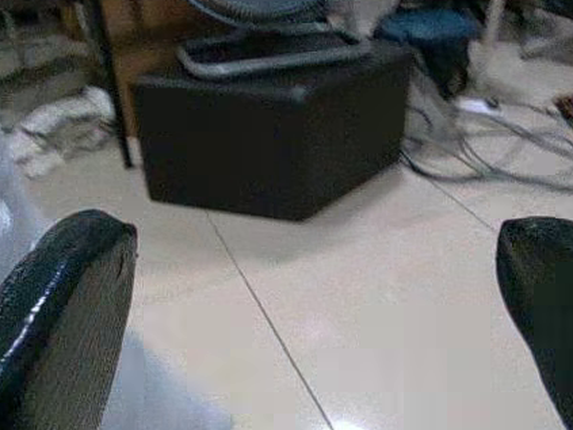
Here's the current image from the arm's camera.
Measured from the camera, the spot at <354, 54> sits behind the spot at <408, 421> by 11 inches.
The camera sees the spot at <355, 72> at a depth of 41 inches.
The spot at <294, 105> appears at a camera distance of 38 inches.
